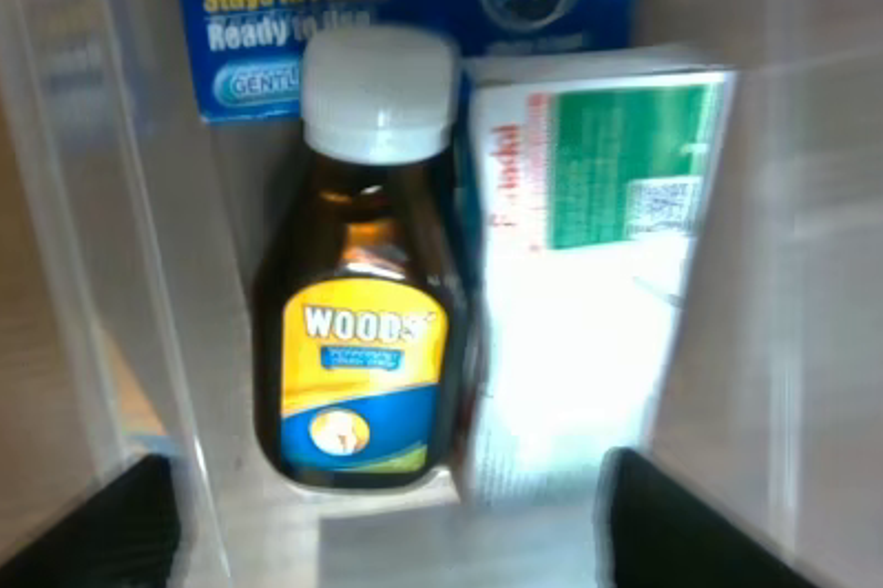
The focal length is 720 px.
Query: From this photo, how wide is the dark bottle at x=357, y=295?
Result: 40 millimeters
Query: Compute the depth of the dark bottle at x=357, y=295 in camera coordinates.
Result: 155 millimeters
